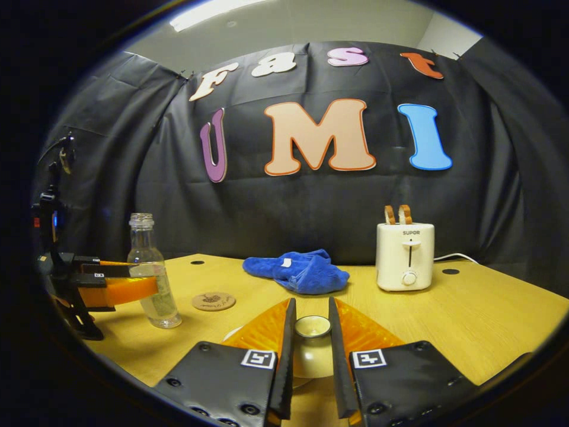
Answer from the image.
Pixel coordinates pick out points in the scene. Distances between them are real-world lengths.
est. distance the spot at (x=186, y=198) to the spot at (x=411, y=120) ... 101.0 cm
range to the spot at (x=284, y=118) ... 65.6 cm
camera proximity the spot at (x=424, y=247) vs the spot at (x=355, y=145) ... The spot at (x=424, y=247)
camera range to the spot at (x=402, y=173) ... 54.3 cm
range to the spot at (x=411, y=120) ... 51.2 cm
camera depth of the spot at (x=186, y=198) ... 80.8 cm
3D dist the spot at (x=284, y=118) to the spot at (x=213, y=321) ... 74.5 cm
